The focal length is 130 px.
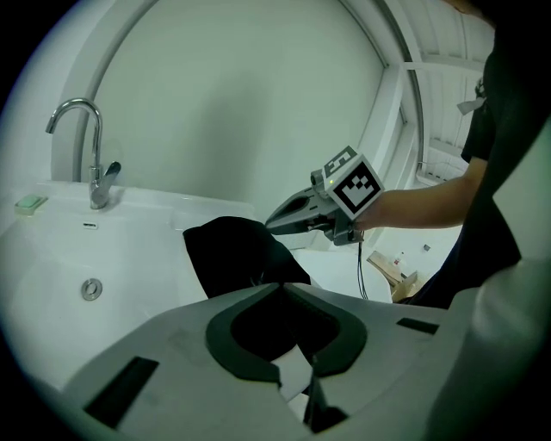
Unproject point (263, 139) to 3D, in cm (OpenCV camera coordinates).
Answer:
(-5.5, -36.6, 53.7)

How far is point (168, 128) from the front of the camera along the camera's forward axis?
0.33 meters

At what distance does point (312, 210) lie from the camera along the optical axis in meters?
0.19

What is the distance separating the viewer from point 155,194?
0.996ft

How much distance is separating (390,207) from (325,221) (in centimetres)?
11.7

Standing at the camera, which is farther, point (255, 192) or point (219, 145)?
point (255, 192)

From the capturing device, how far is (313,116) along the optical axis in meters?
0.59

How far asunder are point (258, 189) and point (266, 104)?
1.322ft

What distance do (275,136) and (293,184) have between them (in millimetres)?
288

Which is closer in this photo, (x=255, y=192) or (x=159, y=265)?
(x=159, y=265)

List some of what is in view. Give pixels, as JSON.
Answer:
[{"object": "bag", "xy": [227, 255]}]

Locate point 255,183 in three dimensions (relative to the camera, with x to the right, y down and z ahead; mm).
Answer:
(-102, -179, 623)

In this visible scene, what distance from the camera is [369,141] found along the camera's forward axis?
0.83 meters

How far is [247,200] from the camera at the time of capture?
2.114 feet

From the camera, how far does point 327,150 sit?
75.5 cm

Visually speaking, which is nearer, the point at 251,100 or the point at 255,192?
the point at 251,100

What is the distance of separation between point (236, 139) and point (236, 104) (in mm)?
142

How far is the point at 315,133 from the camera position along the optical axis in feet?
2.14
